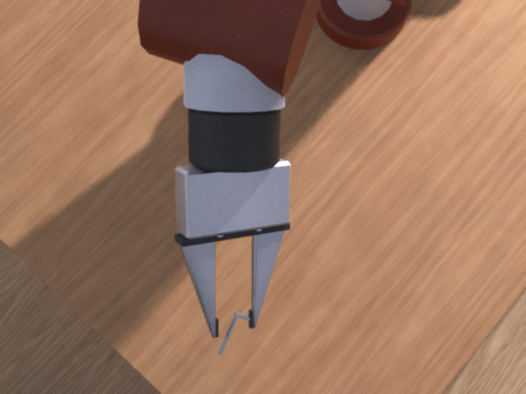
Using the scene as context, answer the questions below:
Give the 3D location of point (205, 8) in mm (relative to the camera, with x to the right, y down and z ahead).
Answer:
(-37, -124, 410)

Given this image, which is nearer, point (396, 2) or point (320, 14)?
point (396, 2)

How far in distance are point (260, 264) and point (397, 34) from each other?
47.7 cm

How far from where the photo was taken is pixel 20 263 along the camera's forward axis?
4.694ft

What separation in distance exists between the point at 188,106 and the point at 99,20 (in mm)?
489

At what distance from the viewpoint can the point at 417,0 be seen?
87.8 centimetres

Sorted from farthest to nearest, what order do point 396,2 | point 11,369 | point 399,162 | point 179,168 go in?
1. point 11,369
2. point 399,162
3. point 396,2
4. point 179,168

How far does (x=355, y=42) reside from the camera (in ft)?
2.747

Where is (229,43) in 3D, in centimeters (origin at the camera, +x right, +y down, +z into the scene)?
(-2.2, -10.2, 41.8)

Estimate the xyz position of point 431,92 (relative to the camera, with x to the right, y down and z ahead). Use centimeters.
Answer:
(22.8, -14.1, 84.4)

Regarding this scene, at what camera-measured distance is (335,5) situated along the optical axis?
2.749 feet

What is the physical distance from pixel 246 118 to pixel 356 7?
433mm

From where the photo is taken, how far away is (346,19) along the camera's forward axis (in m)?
0.833

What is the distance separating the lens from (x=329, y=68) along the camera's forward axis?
854mm

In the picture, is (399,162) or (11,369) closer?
(399,162)

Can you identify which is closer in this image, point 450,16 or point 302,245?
point 302,245

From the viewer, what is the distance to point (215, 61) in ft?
1.409

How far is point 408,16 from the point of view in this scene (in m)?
0.843

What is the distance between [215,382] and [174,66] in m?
0.421

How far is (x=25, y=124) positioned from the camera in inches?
32.99

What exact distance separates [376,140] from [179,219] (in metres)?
0.423

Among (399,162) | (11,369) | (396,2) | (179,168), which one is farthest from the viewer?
(11,369)

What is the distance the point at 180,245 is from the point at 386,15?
0.509m
